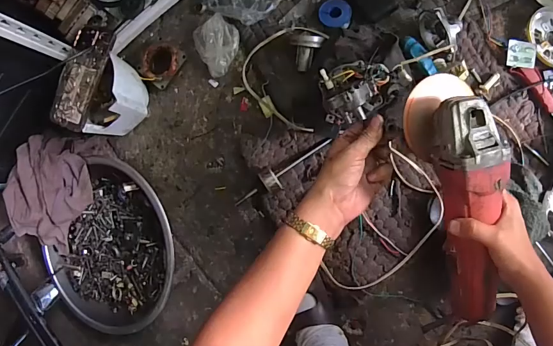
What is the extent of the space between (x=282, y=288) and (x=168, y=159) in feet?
1.29

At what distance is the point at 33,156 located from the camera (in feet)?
2.07

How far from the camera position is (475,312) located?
0.40 metres

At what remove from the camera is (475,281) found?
38.3 cm

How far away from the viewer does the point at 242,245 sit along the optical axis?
66.8 cm

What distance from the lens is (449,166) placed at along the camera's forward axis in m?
0.36

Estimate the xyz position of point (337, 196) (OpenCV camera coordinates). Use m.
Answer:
(0.062, 0.024, 0.402)

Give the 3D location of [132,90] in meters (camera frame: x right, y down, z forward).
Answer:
(-0.246, -0.134, 0.621)

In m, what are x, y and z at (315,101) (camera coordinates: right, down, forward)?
(0.059, -0.113, 0.619)

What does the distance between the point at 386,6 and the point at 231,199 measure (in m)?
0.41

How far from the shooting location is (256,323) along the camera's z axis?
14.45 inches

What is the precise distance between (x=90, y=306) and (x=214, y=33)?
54.0 cm

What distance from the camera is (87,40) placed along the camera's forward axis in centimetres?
55.9

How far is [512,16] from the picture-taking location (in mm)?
584

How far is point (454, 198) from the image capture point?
1.204 ft

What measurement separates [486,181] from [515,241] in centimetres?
7.1
